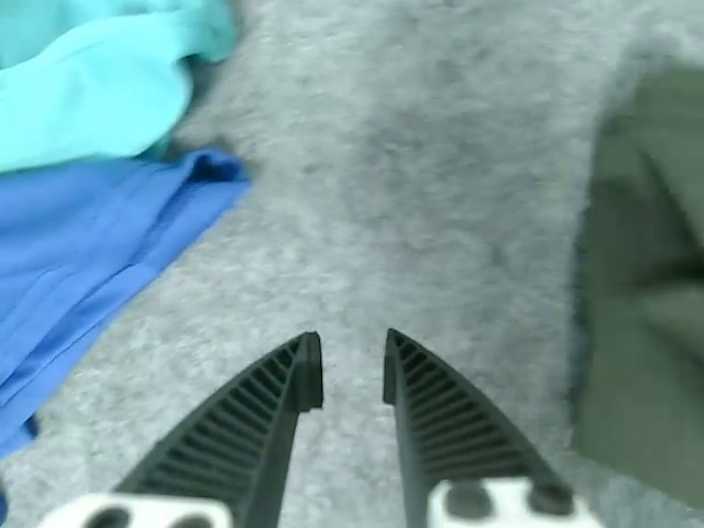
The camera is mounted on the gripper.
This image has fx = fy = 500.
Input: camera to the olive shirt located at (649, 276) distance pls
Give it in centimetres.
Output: 18.8 cm
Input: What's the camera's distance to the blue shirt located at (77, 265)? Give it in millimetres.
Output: 176 mm
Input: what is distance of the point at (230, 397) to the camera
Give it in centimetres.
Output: 10.4 cm
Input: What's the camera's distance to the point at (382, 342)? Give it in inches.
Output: 7.9 in
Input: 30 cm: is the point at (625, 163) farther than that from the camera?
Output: no
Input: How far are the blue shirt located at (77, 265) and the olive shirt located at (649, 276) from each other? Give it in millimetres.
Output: 210 mm
